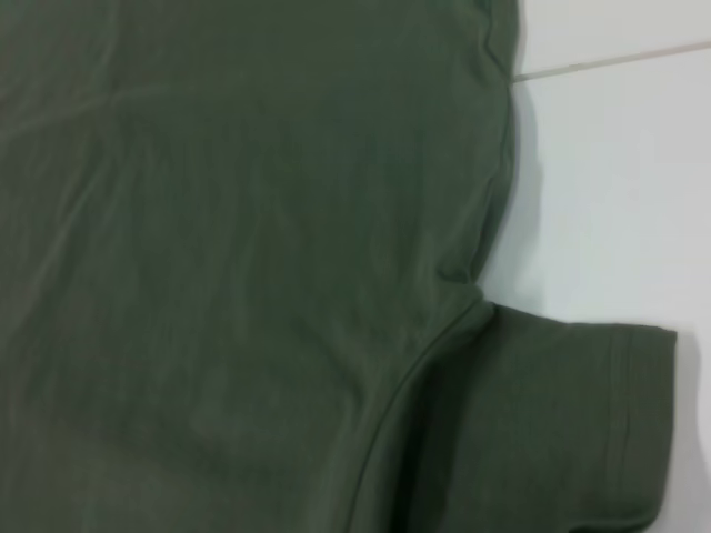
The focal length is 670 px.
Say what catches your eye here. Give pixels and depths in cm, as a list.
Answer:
- shirt [222,222]: 33.8 cm

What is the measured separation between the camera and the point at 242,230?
0.330 m

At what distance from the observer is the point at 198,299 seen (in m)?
0.317

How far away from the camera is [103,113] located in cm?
42.7

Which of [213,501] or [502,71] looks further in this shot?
[502,71]

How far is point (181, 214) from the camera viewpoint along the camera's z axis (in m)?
0.352

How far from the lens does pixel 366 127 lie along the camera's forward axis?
1.099 ft

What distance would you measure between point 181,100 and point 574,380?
11.19 inches

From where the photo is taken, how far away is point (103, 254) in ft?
1.172

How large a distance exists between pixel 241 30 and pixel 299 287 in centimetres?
20.1

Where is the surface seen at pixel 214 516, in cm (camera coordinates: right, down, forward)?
(-5.6, 9.5, 25.9)

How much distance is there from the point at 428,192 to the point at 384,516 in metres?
0.140

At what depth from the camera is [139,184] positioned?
37.7cm

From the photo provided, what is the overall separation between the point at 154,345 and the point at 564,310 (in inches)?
7.20

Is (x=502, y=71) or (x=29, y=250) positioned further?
(x=29, y=250)

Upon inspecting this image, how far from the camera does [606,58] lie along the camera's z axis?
30.2 cm

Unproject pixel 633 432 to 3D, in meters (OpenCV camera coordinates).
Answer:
(0.088, 0.053, 0.219)

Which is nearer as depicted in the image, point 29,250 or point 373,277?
point 373,277
